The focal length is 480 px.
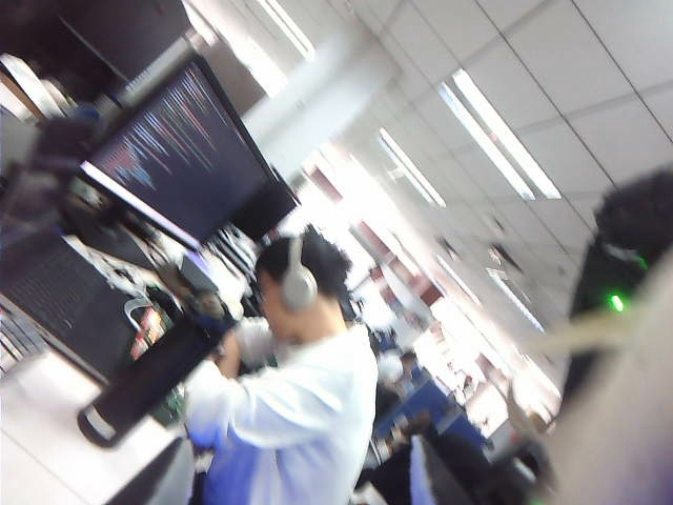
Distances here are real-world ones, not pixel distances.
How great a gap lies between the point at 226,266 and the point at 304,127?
2.32 m

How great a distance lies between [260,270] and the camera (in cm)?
116.0

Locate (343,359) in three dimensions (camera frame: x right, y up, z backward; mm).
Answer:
(-5, -219, -992)

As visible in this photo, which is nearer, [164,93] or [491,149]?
[164,93]

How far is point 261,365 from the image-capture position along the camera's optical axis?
1317 mm

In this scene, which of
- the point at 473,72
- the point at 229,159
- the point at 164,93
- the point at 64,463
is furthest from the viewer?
the point at 473,72

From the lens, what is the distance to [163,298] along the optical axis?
1.22m

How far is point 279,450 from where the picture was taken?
0.99 m

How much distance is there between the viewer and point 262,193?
2.78 meters

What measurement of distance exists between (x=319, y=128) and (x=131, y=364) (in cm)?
404.5

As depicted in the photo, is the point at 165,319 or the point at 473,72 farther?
the point at 473,72

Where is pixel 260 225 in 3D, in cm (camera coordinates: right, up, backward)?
(-53.0, 17.5, -296.2)

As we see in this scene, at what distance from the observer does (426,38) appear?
12.602 feet

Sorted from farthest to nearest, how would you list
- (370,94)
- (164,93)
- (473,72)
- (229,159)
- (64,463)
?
(370,94) → (473,72) → (229,159) → (164,93) → (64,463)

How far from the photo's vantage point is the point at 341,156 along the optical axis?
7.44 meters

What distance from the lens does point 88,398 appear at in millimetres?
696

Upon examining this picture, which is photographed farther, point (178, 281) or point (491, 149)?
point (491, 149)

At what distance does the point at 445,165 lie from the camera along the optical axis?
5402 mm

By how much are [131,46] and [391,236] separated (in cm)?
637.1

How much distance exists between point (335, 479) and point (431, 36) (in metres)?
3.59

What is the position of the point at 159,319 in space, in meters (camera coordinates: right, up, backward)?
(-0.422, -0.148, -1.084)

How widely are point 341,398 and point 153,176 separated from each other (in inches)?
28.32

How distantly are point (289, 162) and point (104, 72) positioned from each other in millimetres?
3269
